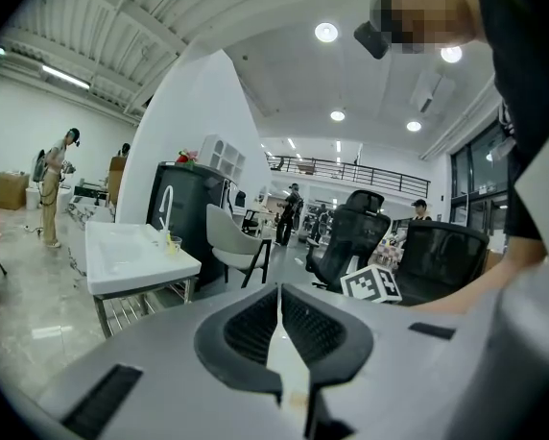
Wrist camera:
Prompt: Does the point at (343, 188) or the point at (225, 121) sit farther from the camera?
Response: the point at (343, 188)

Prompt: What's the range from the camera to the point at (351, 141), in cm? Roughly is fine. Don't use digits.
Response: five hundred nine centimetres

Prompt: Guess how far the point at (250, 142) is from the lens. Report lengths in cm. Roughly is fine. Don't use digits.
Response: three hundred thirty-nine centimetres

Prompt: Is the point at (343, 235) out past 200 centimetres from the camera? Yes or no?
Response: no

Prompt: Distance of the point at (197, 284) from the lens, in cm? Roughly is fine. Don't use digits.
Response: one hundred fourteen centimetres

Prompt: what is distance of the point at (172, 231) to the camera
Report lengths in cm. Roughly is fine. Don't use digits.
Response: one hundred one centimetres

Prompt: Estimate, in the real 3D scene, the distance from the point at (172, 231) to the point at (250, 142). Report lengths in cm. Roughly is fine. Don't use digits.
Response: three hundred sixteen centimetres

